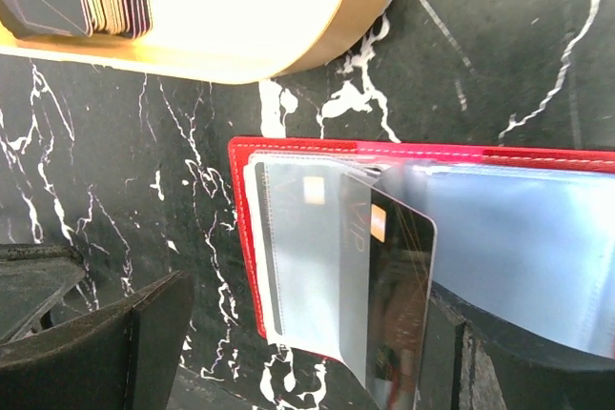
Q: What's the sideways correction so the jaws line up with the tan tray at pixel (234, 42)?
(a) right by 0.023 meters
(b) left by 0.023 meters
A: (b)
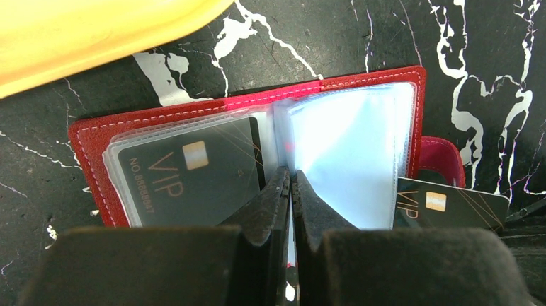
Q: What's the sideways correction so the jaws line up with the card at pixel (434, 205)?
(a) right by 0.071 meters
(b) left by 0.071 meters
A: (a)
